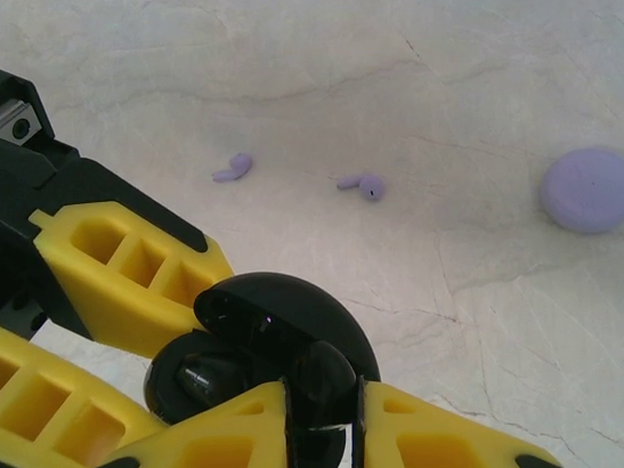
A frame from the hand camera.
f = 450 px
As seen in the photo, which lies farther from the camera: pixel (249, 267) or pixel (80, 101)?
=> pixel (80, 101)
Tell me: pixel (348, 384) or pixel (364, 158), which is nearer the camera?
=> pixel (348, 384)
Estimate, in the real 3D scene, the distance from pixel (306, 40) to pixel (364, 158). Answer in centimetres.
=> 11.8 cm
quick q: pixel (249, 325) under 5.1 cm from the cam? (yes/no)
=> no
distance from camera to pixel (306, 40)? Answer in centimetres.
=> 36.0 cm
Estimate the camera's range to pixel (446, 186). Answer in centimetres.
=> 29.5 cm
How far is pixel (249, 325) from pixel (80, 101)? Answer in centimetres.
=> 40.3 cm
